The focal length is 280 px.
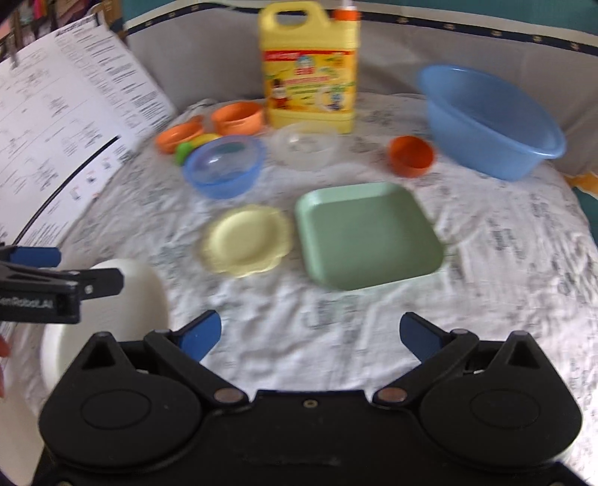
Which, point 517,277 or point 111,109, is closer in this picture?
point 517,277

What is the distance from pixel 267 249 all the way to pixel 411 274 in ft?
0.48

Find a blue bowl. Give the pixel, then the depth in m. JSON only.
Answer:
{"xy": [224, 170], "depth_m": 0.380}

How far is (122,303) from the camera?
242 mm

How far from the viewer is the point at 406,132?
0.44m

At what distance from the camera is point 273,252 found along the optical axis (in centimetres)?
27.7

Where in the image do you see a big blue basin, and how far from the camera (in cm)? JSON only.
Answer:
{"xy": [490, 120], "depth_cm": 43.7}

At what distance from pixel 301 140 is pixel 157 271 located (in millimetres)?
286

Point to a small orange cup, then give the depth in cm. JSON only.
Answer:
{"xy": [411, 155], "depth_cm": 36.1}

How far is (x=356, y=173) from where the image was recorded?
364 millimetres

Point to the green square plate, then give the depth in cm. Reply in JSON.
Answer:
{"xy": [368, 236], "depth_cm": 29.5}

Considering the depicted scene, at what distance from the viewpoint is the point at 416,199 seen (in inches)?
12.13

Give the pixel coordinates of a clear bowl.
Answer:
(305,146)

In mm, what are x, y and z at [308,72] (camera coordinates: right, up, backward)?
(-1, 262, -360)

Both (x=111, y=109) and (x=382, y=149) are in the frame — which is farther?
(x=111, y=109)

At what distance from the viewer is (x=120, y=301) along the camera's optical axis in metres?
0.24

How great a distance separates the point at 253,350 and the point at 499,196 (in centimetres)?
37.7

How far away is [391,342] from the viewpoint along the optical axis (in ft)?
0.72

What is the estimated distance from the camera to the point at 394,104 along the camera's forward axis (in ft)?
1.51

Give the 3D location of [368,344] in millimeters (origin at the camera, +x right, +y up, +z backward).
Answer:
(49, -81, -219)

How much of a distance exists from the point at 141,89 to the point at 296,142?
1.655 feet

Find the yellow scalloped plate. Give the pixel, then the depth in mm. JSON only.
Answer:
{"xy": [247, 241], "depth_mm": 293}

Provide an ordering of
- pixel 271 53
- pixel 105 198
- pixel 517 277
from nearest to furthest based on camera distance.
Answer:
pixel 517 277 < pixel 271 53 < pixel 105 198
